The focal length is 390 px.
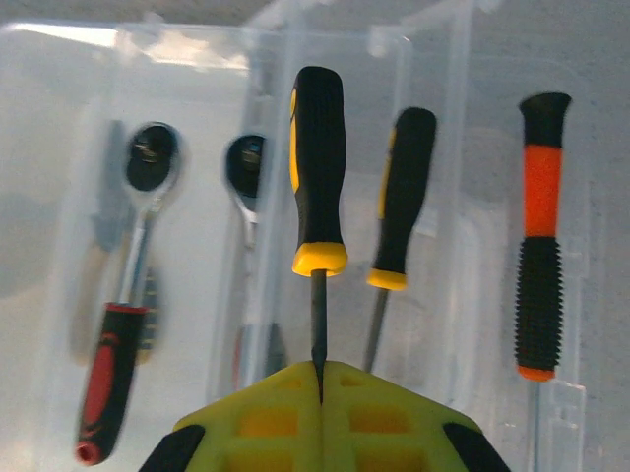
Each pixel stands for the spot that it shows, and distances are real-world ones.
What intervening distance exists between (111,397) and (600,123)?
0.317 m

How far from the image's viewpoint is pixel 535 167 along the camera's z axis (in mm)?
130

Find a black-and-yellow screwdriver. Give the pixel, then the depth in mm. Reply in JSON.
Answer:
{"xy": [317, 188], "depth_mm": 98}

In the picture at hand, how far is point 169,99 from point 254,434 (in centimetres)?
25.2

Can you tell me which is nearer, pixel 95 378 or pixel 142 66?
pixel 95 378

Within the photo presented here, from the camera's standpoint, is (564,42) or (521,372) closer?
(521,372)

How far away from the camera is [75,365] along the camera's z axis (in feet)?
0.820

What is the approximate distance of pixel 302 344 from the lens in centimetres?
24.2

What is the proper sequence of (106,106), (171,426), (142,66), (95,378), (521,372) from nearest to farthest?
(521,372) < (95,378) < (142,66) < (171,426) < (106,106)

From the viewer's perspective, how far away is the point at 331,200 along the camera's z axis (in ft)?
0.320

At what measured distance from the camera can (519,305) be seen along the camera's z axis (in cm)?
12.7

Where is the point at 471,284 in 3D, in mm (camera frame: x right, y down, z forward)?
(97, 28, 241)

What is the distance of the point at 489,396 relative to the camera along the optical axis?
0.232 meters

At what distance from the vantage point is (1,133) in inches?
8.46

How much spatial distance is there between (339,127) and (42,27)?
0.659 feet

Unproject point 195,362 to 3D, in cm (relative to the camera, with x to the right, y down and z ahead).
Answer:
(-7.7, 7.8, 24.6)

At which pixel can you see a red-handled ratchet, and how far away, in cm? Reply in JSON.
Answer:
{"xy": [123, 335], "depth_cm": 16.1}

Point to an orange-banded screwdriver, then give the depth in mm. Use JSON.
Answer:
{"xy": [540, 256], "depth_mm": 126}

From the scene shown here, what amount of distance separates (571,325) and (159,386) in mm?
260

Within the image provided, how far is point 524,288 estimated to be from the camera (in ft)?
0.411
